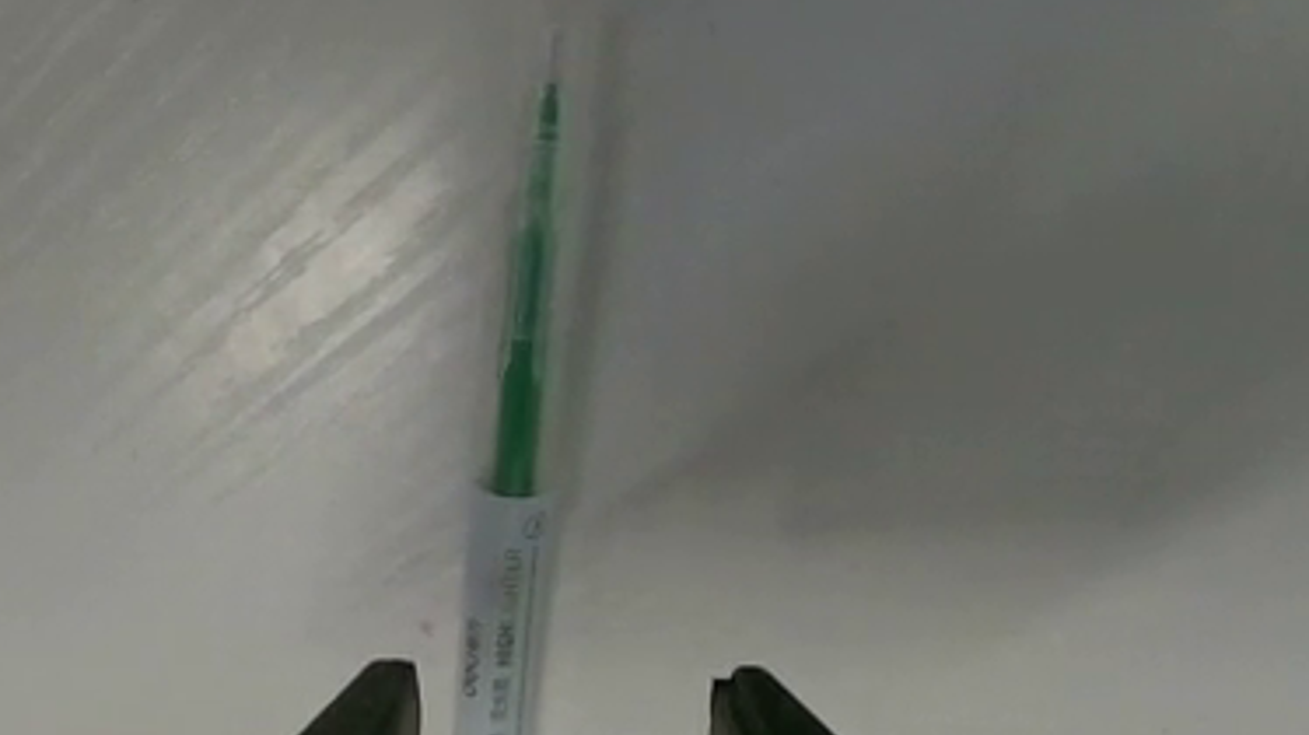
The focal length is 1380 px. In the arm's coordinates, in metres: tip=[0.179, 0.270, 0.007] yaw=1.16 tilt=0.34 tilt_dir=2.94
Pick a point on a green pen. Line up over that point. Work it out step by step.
Green pen: pixel (509, 537)
Where the gripper would land: (575, 568)
Error right in the image ≈ -0.007 m
Error up in the image ≈ 0.004 m
Image right, in the arm's axes = (cos(yaw), sin(yaw)) = (cos(1.16), sin(1.16)) = (0.399, 0.917)
Image up, in the arm's axes = (-sin(yaw), cos(yaw)) = (-0.917, 0.399)
Move = error right × image right + error up × image up = -0.007 × (0.399, 0.917) + 0.004 × (-0.917, 0.399) = (-0.006, -0.005) m
Goal = tip + move = (0.179, 0.270) + (-0.006, -0.005) = (0.173, 0.265) m
Length of the move = √((-0.006)² + (-0.005)²) = 0.008 m
Lined up before moving (within 0.02 m)? 0.008 < 0.02, so yes
